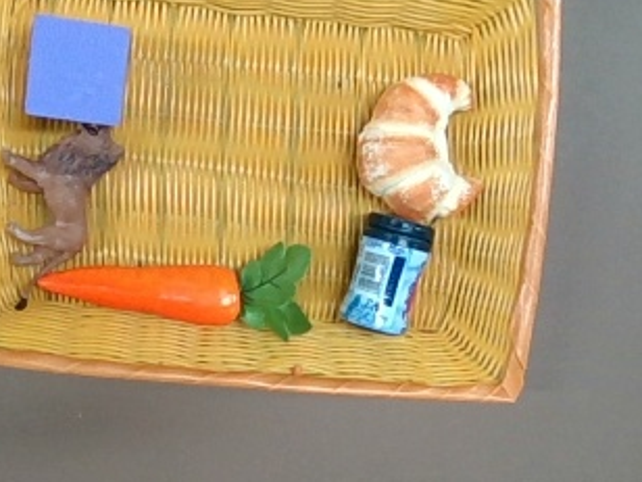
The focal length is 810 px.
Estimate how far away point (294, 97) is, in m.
0.568
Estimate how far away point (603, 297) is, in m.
0.600
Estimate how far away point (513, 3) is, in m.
0.519
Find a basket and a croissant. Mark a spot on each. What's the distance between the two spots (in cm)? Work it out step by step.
Basket: pixel (272, 38), depth: about 56.2 cm
Croissant: pixel (407, 170), depth: about 53.2 cm
Gap in the image plane: about 13.0 cm
Depth gap = 56.2 - 53.2 = 3.0 cm
Distance = sqrt(gap in the image plane^2 + depth gap^2) = sqrt(13.0^2 + 3.0^2) = 13.3 cm
